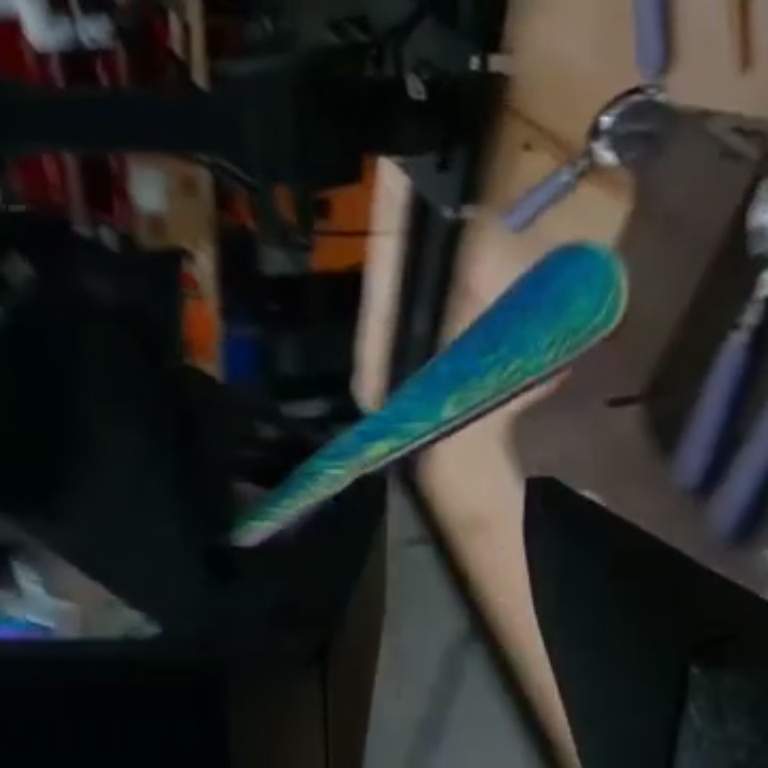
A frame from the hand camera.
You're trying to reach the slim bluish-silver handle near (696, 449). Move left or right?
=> right
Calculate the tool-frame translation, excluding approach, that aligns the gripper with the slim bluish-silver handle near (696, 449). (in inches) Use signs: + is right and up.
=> (5.2, -3.4)
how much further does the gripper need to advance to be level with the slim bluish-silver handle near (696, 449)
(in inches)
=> 8.3
